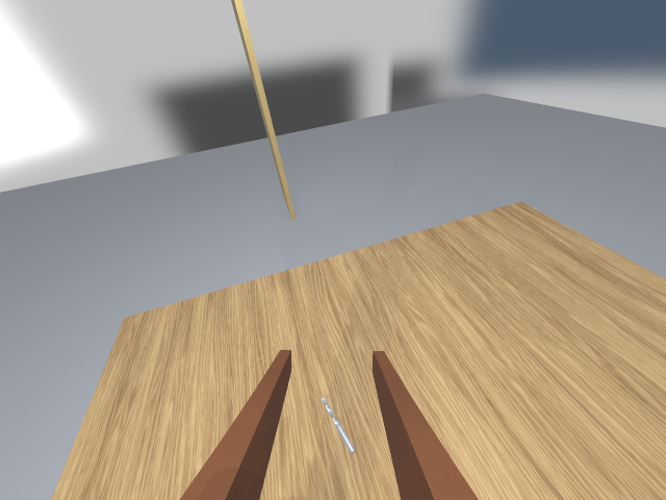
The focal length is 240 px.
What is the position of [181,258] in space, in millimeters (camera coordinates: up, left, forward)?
(-71, 1221, 1971)

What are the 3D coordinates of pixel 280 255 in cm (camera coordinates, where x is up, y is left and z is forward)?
(-4.4, 40.2, 187.1)

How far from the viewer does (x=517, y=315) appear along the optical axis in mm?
391

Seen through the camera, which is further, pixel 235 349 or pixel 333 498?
pixel 235 349

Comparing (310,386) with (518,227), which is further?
(518,227)

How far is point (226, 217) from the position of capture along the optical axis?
238.0cm

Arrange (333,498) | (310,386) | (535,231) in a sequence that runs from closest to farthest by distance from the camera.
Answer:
(333,498) → (310,386) → (535,231)

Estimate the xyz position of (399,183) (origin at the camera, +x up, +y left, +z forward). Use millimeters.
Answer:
(679, -679, 2511)

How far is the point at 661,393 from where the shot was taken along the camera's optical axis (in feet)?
0.972

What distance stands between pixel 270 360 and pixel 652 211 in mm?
2866

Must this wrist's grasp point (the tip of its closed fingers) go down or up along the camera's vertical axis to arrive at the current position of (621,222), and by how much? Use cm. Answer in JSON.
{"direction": "up", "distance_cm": 26.4}

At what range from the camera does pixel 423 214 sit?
207.8cm

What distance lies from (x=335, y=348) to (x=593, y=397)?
1.075 feet

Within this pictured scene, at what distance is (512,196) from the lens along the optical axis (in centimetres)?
213.3

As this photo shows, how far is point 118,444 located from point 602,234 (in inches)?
100.42

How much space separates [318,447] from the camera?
0.959 feet

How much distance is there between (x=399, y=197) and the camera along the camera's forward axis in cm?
231.6

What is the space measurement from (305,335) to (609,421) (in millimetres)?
388

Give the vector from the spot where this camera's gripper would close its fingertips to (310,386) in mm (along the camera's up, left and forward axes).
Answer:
(-126, 31, 195)

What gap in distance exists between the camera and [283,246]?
1.952m

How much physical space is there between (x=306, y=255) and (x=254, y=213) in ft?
2.894

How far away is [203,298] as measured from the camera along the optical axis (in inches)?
19.18

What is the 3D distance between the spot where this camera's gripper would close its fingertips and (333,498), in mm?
225

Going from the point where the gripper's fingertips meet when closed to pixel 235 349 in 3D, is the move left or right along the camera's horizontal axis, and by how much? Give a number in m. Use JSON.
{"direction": "left", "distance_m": 0.158}

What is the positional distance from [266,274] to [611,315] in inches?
64.24

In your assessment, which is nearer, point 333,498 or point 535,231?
point 333,498

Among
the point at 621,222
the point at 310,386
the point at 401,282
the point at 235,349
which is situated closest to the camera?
the point at 310,386
